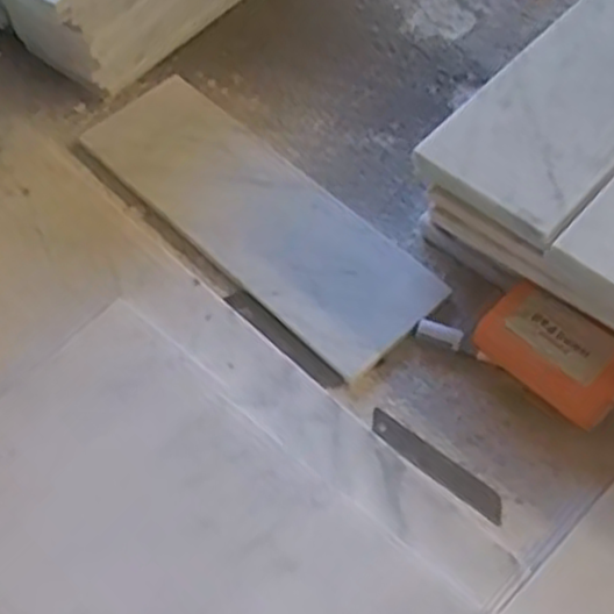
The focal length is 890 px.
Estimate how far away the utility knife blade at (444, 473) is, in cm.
54.9
